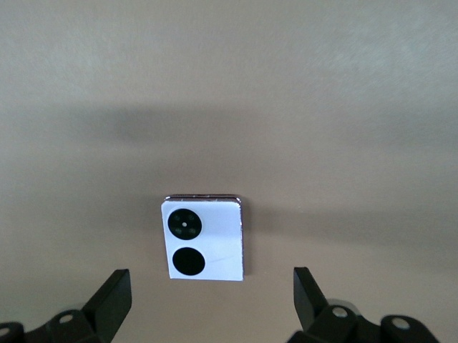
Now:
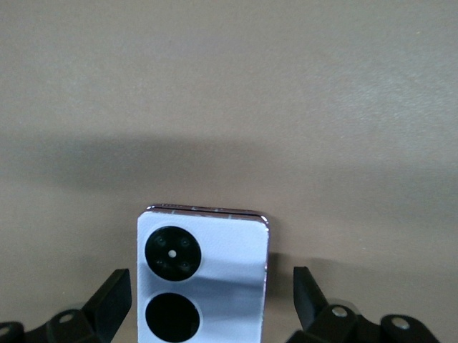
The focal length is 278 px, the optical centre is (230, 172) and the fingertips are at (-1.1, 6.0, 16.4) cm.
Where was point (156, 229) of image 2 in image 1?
[173, 211]
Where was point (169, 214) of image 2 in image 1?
[180, 201]
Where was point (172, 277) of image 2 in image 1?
[186, 238]
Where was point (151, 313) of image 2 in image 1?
[175, 260]
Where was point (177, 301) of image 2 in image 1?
[190, 252]
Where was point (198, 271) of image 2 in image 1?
[200, 234]
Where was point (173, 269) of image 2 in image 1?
[186, 233]
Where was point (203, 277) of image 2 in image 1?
[204, 237]
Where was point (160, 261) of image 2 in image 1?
[177, 229]
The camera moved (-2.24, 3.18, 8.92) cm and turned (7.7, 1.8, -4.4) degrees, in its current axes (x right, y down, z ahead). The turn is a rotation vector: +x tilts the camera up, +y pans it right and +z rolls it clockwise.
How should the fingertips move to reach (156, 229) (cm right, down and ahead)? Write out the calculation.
In image 1: (173, 211)
Lens distortion: small
Corrected for the turn = (173, 211) rotated by (-7.7, -1.8, 4.4) degrees = (158, 245)
Parallax in y = 245 − 229 = 16 px
Pixels from centre = 245 − 172 = 73 px
Depth = (focal length × move down − pixels from centre × move ahead) / parallax = (278 × 3.18 − 73 × 8.92) / 16 = (884.04 − 651.16) / 16 = 232.88 / 16 = 14.6 cm
Right of the camera = (x − centre x) × depth / focal length = (156 − 230) × 14.6 / 278 = -3.9 cm
Down from the camera = (y − centre y) × depth / focal length = (229 − 172) × 14.6 / 278 = 3.0 cm
From the fingertips = (right, down, depth) − fingertips = (-3.9, 3.0, 14.6) − (-1.1, 6.0, 16.4) = (-2.8, -3.0, -1.8) cm
Would the fingertips close on that exact spot? no
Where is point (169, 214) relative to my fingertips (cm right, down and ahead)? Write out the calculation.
In image 1: (180, 201)
Lens distortion: small
Corrected for the turn = (180, 201) rotated by (-7.7, -1.8, 4.4) degrees = (166, 235)
Parallax in y = 235 − 214 = 21 px
Pixels from centre = 235 − 172 = 63 px
Depth = (focal length × move down − pixels from centre × move ahead) / parallax = (278 × 3.18 − 63 × 8.92) / 21 = (884.04 − 561.96) / 21 = 322.08 / 21 = 15.3 cm
Right of the camera = (x − centre x) × depth / focal length = (169 − 230) × 15.3 / 278 = -3.4 cm
Down from the camera = (y − centre y) × depth / focal length = (214 − 172) × 15.3 / 278 = 2.3 cm
From the fingertips = (right, down, depth) − fingertips = (-3.4, 2.3, 15.3) − (-1.1, 6.0, 16.4) = (-2.3, -3.7, -1.1) cm
Would the fingertips close on that exact spot? no
